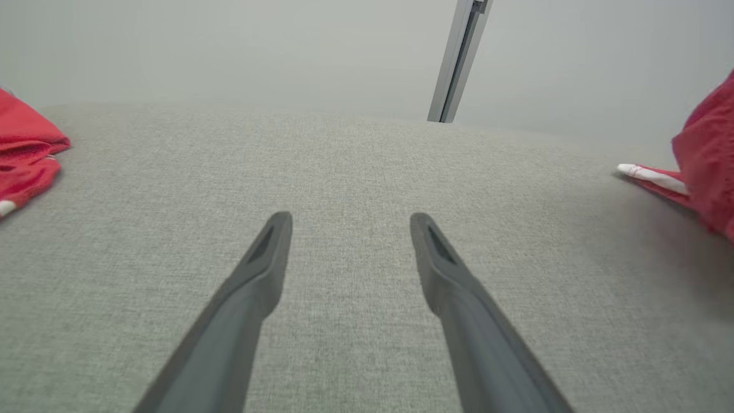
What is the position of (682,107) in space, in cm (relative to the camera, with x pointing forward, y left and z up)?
(69.6, -73.9, 23.1)

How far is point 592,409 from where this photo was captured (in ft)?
0.491

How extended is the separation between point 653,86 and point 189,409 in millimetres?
960

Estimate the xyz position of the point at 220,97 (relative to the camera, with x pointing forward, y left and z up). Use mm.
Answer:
(659, 320, 239)

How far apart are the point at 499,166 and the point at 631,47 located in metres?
0.597

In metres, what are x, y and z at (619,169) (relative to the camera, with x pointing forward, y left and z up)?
(0.330, -0.272, 0.040)

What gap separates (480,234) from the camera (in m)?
0.227

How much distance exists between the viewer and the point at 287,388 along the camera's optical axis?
14.0 cm

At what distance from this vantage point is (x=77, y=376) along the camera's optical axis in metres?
0.131

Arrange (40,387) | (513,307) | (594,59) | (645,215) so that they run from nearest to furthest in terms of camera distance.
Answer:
(40,387) → (513,307) → (645,215) → (594,59)

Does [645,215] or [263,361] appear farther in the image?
[645,215]

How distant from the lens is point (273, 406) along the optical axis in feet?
0.441

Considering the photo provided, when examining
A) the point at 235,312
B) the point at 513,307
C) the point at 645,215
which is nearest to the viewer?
the point at 235,312

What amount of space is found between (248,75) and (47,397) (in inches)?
24.98

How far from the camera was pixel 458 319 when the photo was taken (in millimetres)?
68

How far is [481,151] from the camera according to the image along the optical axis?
34.0 centimetres

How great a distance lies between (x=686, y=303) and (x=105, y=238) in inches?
15.20

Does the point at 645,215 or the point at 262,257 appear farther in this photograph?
the point at 645,215

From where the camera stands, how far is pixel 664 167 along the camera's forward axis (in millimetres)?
368

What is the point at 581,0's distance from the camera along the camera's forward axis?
1.872 feet

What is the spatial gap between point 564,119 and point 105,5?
0.994 m

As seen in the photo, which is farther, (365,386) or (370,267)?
(370,267)

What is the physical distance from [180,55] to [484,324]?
29.64 inches
